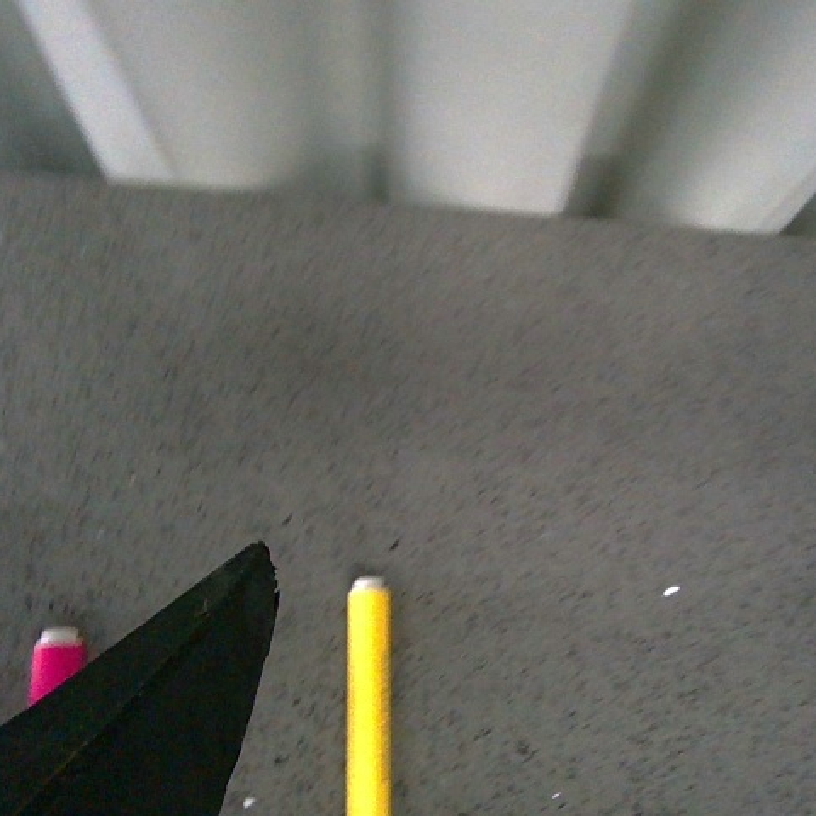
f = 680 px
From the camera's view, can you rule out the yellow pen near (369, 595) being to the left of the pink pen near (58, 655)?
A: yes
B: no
A: yes
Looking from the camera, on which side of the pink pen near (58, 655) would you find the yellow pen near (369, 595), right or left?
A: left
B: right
B: right
